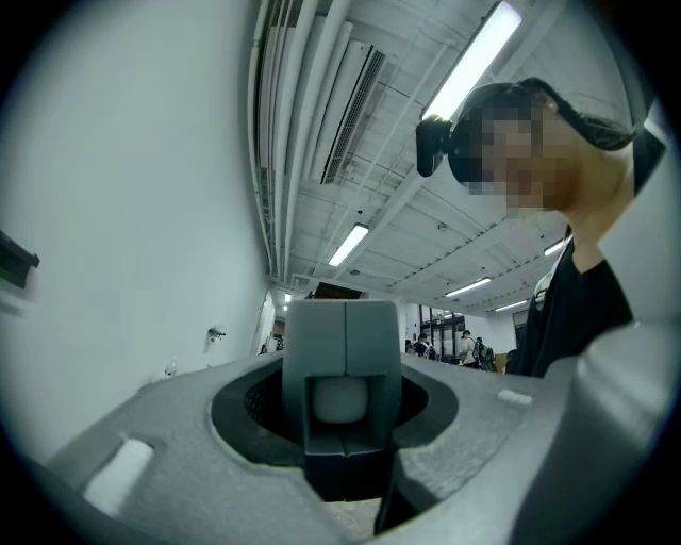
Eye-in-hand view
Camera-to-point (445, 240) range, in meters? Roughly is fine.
2.3 metres.
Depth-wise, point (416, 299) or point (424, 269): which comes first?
Point (424, 269).
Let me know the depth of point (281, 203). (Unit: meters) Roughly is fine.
1.7 metres.
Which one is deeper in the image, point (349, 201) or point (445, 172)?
Point (349, 201).
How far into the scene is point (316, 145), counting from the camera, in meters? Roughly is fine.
1.2 metres.
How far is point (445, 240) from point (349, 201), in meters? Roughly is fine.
1.7 metres.
